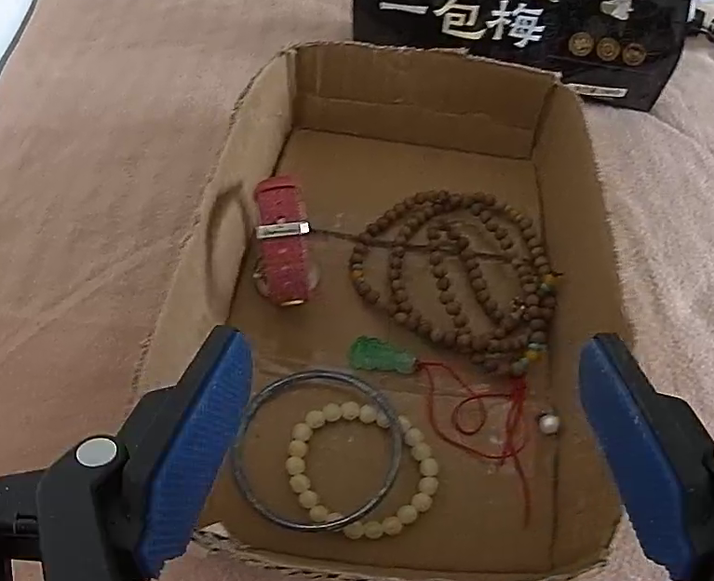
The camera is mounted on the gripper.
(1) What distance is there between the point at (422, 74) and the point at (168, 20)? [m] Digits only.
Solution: 0.238
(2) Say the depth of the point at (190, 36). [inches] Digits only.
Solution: 15.8
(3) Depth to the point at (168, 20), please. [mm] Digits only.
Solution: 411
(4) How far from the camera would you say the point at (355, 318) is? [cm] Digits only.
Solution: 27.5
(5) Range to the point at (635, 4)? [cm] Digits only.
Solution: 32.0
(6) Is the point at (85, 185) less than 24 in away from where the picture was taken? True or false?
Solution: true
